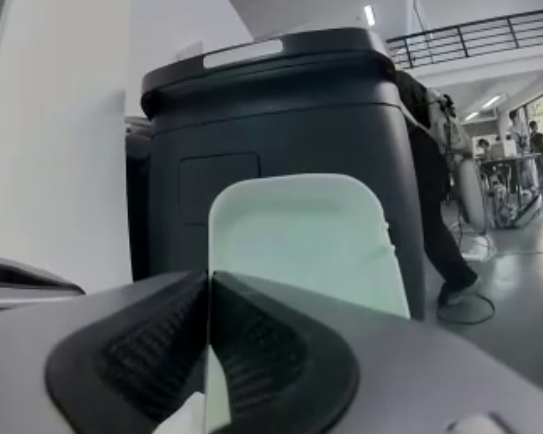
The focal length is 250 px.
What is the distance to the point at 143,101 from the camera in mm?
410

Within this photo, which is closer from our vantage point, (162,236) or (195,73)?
(195,73)

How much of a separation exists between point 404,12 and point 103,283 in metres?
6.250

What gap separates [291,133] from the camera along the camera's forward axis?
1.315 ft

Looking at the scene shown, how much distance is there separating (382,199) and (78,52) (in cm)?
56.9

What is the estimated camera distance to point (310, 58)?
1.092 ft

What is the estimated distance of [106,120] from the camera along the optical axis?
0.364 m

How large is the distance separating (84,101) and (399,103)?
0.560m

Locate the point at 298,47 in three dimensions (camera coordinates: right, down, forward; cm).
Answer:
(5.0, -24.0, 31.9)

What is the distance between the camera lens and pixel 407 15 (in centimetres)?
400.6

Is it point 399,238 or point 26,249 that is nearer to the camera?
point 26,249

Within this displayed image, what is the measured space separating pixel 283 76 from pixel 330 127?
4.41 inches

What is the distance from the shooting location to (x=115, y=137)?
15.19 inches

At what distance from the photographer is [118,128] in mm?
391

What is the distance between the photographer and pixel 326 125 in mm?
395

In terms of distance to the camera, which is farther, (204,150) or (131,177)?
(131,177)

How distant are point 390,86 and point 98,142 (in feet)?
1.736

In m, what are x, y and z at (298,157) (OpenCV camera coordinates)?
(0.045, -0.093, 0.404)

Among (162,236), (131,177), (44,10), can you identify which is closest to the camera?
(44,10)

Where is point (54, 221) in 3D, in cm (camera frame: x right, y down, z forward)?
(-32.1, 2.5, 30.2)

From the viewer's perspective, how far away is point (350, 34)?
0.316 meters

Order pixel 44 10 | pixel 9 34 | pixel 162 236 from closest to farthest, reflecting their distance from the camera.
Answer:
pixel 9 34, pixel 44 10, pixel 162 236

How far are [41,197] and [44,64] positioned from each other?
21.3 centimetres
